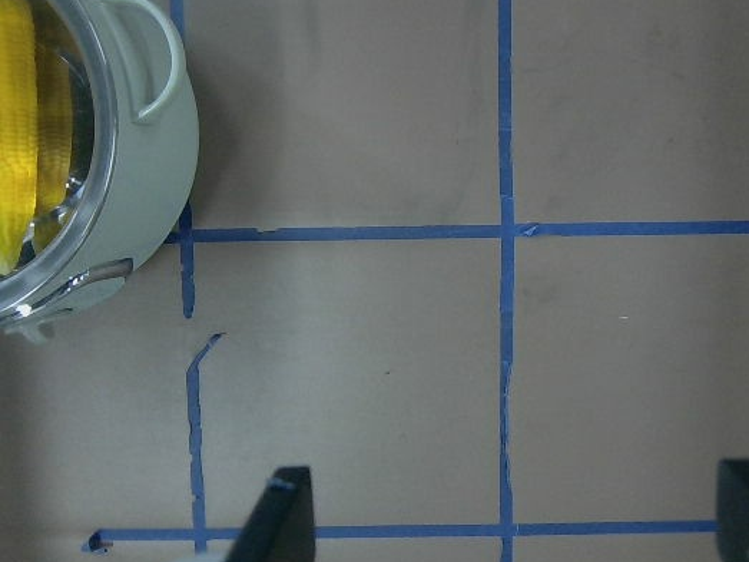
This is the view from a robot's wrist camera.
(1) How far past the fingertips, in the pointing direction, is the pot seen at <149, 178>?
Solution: about 0.251 metres
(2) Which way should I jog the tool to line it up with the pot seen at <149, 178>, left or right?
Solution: left
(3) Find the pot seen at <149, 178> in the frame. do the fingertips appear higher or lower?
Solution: lower
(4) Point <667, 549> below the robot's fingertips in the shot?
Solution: yes
